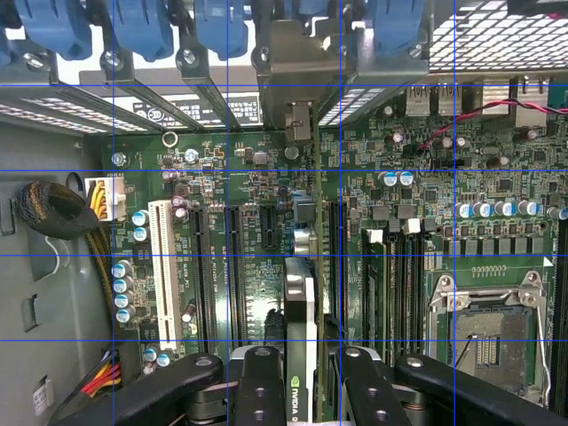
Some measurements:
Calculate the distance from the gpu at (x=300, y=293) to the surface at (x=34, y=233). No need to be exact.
Roughly 12 cm in a straight line.
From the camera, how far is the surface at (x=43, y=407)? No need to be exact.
Looks like 16 cm.
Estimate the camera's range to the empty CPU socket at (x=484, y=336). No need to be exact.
Looks like 22 cm.
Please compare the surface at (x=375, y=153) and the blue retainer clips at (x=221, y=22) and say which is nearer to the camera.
The blue retainer clips at (x=221, y=22).
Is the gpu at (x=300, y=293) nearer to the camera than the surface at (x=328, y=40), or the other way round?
The surface at (x=328, y=40) is closest.
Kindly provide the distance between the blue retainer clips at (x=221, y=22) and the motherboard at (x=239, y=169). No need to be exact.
Around 13 cm.
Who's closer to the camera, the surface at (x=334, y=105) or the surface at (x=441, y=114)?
The surface at (x=334, y=105) is the nearer one.
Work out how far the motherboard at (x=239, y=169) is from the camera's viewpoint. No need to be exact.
About 20 cm from the camera.
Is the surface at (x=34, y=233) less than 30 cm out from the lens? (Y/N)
Y
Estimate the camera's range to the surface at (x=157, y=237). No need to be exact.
20 cm or so.
